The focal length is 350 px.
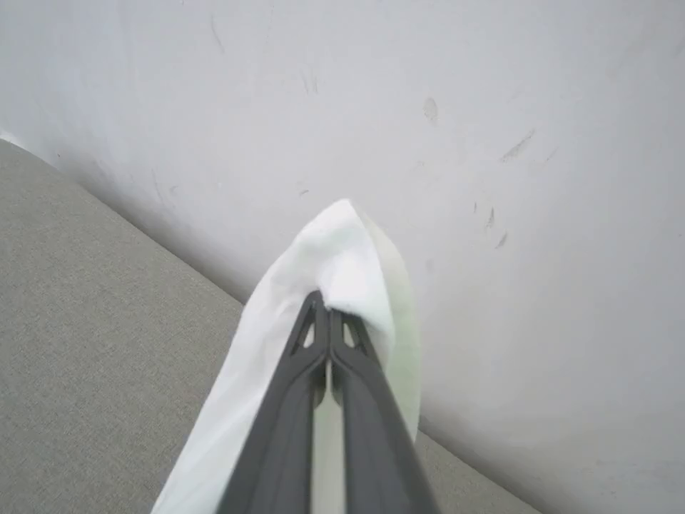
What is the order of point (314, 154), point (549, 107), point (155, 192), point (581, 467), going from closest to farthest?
1. point (549, 107)
2. point (314, 154)
3. point (581, 467)
4. point (155, 192)

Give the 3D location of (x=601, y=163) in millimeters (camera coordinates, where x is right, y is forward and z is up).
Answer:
(154, 213, 56)

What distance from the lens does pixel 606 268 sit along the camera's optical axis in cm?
24.9

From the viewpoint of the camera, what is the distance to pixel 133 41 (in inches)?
13.61

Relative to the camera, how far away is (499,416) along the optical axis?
41.5cm

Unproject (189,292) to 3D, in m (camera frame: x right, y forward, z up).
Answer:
(-0.171, 0.386, -0.040)

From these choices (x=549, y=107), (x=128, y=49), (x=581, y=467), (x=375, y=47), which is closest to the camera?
(x=549, y=107)

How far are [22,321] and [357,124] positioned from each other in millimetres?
345

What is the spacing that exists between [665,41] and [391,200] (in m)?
0.19

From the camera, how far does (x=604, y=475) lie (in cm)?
38.5

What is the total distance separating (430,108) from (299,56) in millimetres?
110

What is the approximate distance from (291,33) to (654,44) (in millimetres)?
221

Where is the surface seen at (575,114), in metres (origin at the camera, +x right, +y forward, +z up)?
(0.134, 0.205, 0.082)

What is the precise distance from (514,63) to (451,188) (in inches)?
3.61

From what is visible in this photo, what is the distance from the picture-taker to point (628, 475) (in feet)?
1.20

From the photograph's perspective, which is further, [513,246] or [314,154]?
[314,154]

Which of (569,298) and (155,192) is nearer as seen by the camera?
(569,298)

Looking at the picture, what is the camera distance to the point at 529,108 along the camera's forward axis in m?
0.21

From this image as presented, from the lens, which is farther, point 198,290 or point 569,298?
point 198,290

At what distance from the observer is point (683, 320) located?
24.2 cm

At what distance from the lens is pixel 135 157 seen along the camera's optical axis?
48.1cm

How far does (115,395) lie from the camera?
28.8cm

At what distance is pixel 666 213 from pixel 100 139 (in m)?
0.64
